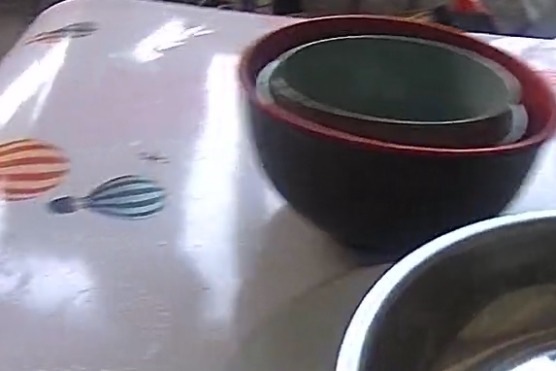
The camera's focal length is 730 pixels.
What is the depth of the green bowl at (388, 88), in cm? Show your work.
Real size ~ 11.9 cm
Opposite edges: (262, 72), (518, 104)
Apparent size = sqrt((518 - 262)**2 + (104 - 72)**2) = 258 px
Depth = focal length * real size / apparent size = 730 * 11.9 / 258 = 33.7 cm
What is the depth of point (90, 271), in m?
0.319
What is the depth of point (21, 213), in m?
0.344
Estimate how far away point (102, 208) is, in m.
0.357
